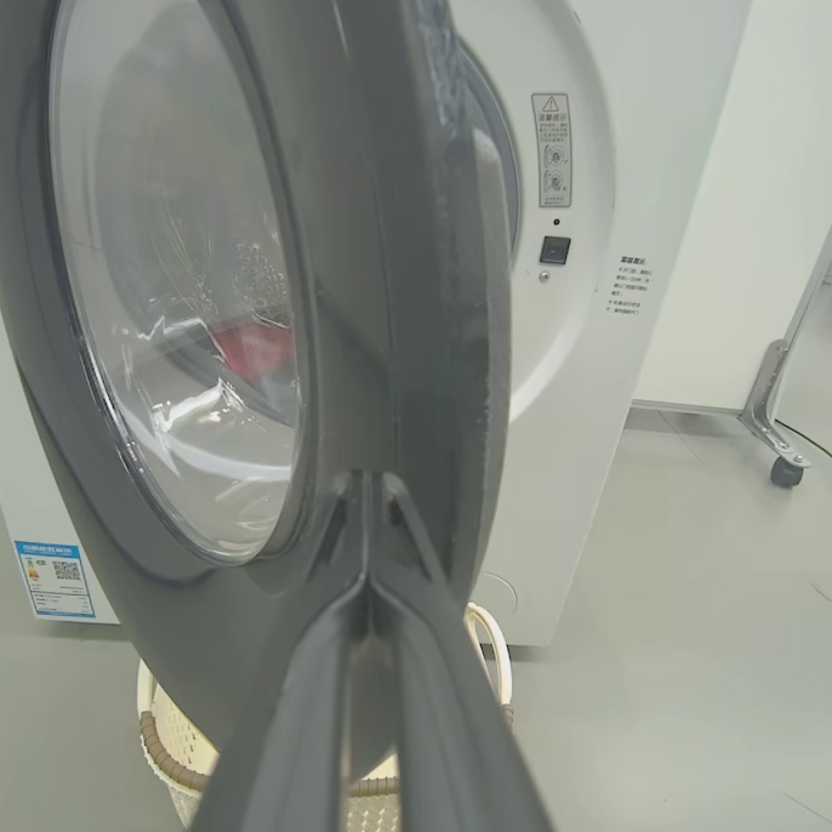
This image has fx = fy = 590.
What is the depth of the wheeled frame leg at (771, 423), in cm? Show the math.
Physical size ≈ 24.5 cm
Edges: (761, 365), (782, 487)
Size in the image = √((782 - 761)² + (487 - 365)²) = 124 px
Depth = focal length · physical size / size in the image = 590 · 24.5 / 124 = 116.6 cm
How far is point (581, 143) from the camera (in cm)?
43.2
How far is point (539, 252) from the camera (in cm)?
47.1
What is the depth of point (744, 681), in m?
0.670
